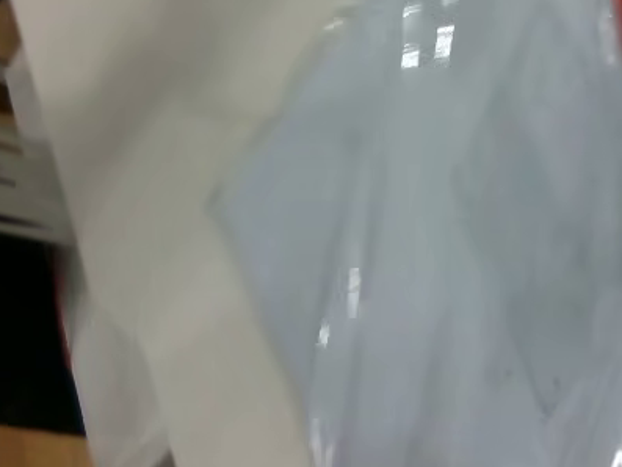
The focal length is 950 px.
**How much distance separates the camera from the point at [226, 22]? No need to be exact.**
0.43 m

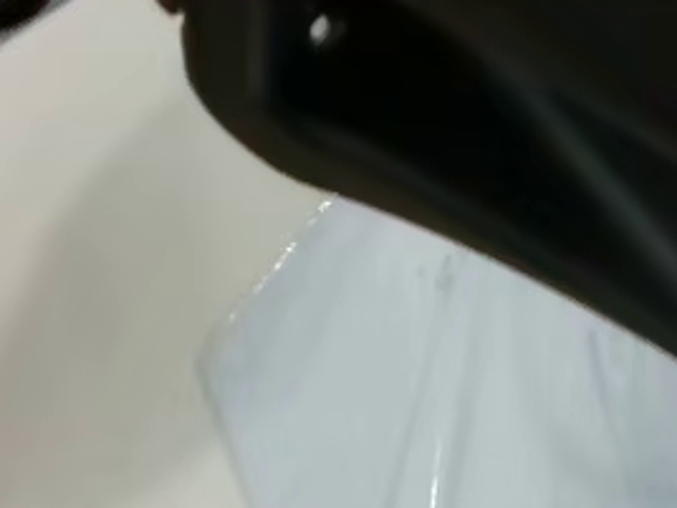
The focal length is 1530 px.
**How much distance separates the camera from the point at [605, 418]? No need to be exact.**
0.30 m

